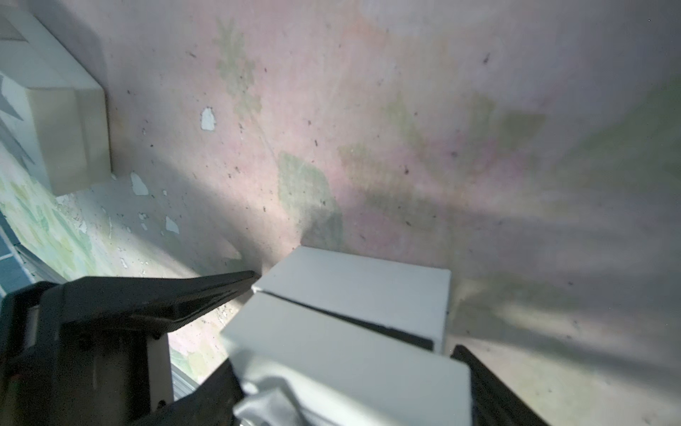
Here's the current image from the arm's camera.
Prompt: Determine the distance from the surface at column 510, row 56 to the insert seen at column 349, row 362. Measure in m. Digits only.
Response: 0.087

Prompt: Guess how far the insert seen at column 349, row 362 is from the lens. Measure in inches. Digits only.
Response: 2.5

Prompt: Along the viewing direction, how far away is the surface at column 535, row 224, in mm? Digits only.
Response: 75

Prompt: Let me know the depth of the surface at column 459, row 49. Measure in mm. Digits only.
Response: 67

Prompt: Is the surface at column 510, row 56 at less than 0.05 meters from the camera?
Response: Nope.

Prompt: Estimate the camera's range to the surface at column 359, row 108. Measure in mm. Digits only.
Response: 85

